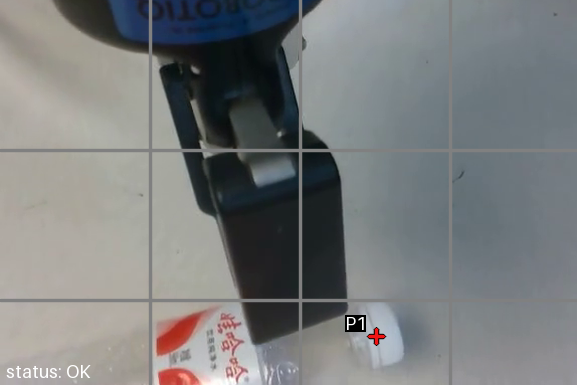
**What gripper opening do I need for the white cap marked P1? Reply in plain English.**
The white cap marked P1 has a width of 18 millimeters.

